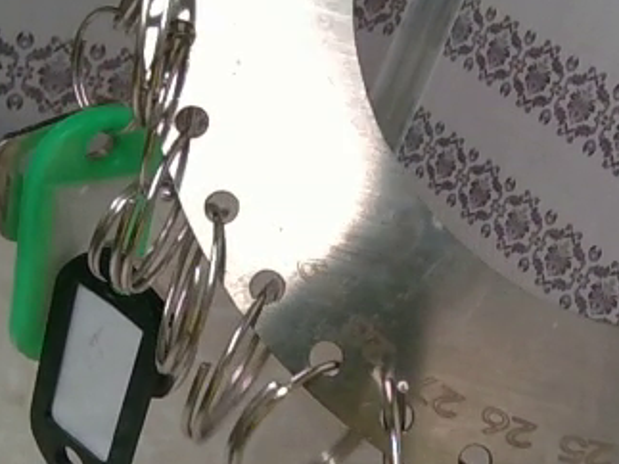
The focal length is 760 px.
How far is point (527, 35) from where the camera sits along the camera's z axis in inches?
28.85

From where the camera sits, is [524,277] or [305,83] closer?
[305,83]

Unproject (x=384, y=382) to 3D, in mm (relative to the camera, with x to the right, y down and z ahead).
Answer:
(9, 19, 94)

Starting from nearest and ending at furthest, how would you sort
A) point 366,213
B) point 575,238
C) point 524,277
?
point 366,213
point 575,238
point 524,277

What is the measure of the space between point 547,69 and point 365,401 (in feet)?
2.235

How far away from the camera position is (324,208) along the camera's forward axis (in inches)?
3.68

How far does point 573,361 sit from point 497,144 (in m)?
0.694

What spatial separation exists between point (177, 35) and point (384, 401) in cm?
5.2

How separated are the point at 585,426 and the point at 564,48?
0.665 meters

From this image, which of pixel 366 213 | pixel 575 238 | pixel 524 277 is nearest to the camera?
pixel 366 213

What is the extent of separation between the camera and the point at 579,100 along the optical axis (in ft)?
2.245

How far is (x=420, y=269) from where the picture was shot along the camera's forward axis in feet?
0.310

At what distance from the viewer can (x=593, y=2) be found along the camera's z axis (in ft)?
2.204

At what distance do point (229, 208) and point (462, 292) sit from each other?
31 mm

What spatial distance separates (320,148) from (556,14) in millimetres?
684

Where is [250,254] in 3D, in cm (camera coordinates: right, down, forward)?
(-0.7, 0.3, 9.4)

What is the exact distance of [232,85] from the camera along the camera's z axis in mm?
95

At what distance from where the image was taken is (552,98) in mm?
708

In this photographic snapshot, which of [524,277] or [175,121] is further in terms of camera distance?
[524,277]

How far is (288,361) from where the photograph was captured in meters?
0.094

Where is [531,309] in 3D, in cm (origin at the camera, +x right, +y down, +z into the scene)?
(2.9, 1.0, 9.7)

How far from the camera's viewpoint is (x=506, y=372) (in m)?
0.096

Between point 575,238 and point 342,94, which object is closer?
point 342,94
